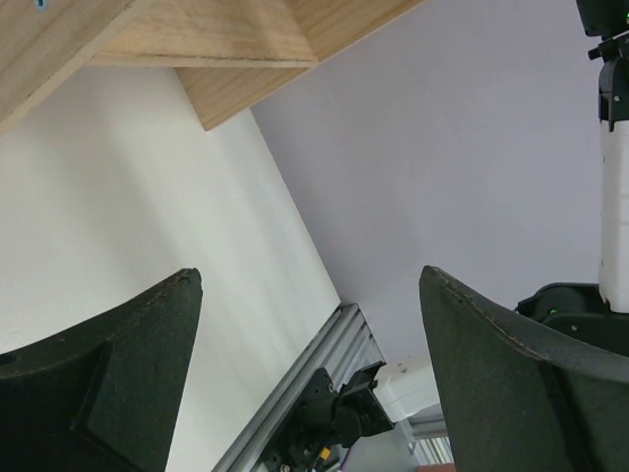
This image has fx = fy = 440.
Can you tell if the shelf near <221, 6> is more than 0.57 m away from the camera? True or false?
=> false
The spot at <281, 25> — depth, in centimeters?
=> roughly 51.4 cm
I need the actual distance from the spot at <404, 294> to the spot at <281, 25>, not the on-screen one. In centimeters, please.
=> roughly 55.5 cm
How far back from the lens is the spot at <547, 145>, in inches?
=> roughly 27.4 in
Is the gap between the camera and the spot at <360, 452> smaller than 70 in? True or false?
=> true
